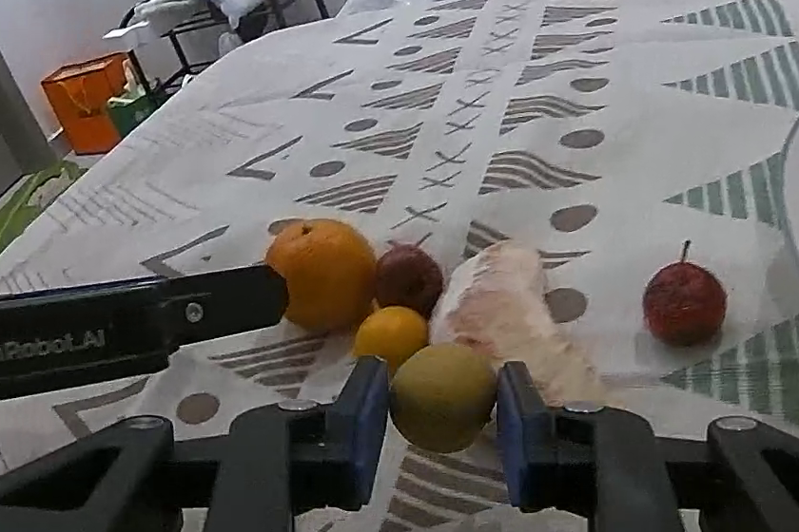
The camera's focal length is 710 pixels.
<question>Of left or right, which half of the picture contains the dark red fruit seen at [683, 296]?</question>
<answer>Right</answer>
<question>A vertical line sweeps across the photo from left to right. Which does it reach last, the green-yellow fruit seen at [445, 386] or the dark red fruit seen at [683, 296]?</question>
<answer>The dark red fruit</answer>
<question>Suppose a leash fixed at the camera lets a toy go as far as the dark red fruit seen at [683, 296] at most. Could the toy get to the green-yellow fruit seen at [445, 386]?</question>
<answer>Yes</answer>
